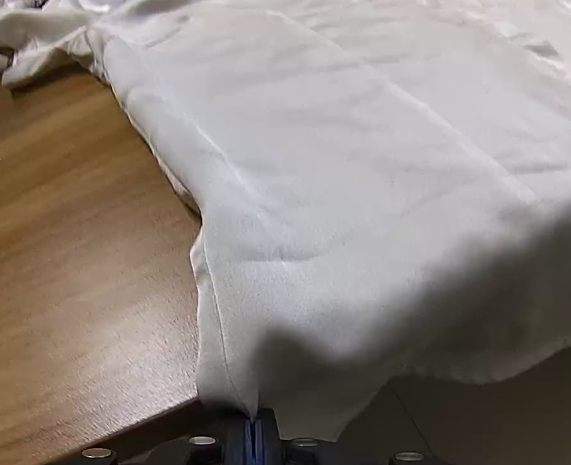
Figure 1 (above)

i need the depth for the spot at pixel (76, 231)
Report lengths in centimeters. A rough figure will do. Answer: 19 cm
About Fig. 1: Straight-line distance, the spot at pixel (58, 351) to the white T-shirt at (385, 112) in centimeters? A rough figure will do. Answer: 18 cm
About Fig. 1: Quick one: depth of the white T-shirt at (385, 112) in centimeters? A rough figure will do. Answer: 22 cm
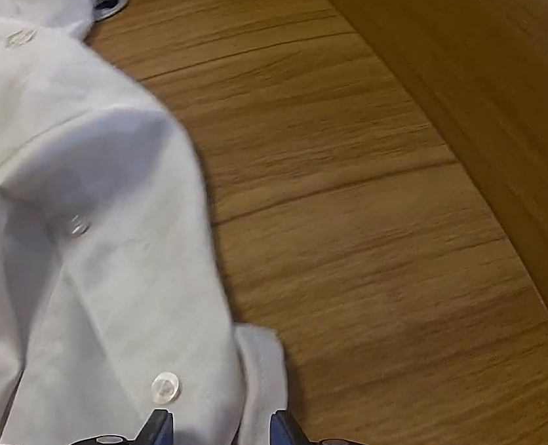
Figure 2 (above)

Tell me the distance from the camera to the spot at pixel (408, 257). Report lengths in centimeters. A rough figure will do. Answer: 23 cm
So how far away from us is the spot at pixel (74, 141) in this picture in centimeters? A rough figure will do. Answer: 23 cm
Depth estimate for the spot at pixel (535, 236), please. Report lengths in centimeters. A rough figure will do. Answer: 21 cm
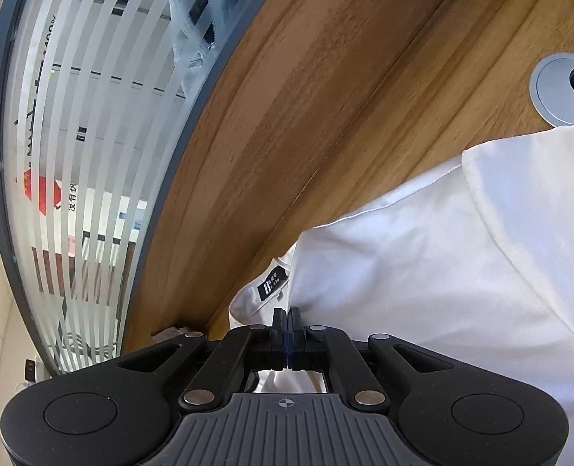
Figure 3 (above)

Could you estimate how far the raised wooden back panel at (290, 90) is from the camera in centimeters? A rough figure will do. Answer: 22 cm
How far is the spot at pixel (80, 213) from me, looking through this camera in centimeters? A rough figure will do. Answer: 27 cm
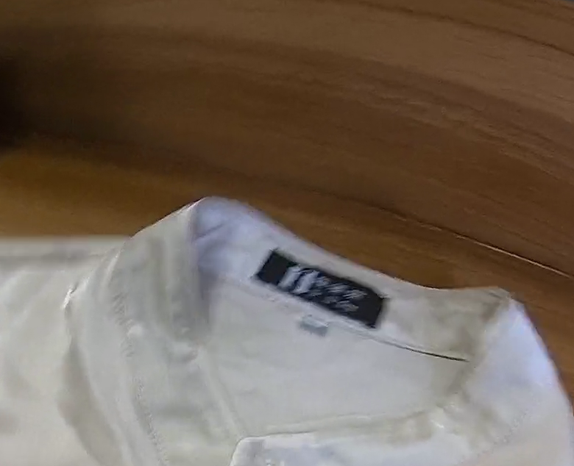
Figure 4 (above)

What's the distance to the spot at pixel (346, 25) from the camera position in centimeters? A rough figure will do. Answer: 21 cm
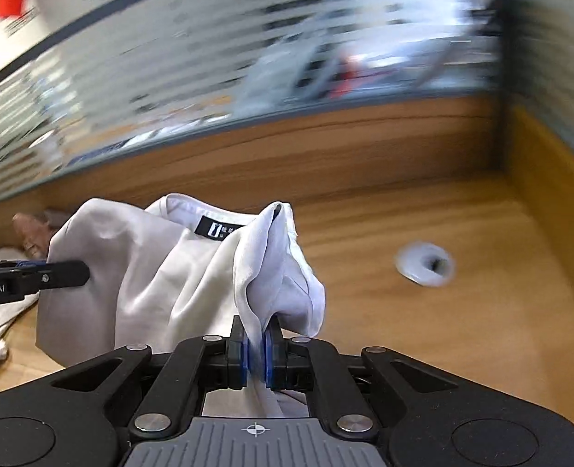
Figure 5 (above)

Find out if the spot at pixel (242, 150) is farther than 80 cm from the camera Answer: Nope
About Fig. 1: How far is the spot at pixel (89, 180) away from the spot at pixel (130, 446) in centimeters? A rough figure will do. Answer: 13 cm
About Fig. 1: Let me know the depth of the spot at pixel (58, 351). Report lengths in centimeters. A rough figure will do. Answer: 16 cm
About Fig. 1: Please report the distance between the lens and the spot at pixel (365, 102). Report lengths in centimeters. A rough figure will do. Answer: 23 cm
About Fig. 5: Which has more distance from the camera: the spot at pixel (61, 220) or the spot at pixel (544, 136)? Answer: The spot at pixel (61, 220)
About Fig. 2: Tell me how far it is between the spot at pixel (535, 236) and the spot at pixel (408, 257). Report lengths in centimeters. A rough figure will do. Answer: 7 cm
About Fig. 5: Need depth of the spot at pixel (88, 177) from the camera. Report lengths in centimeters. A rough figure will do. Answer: 48 cm
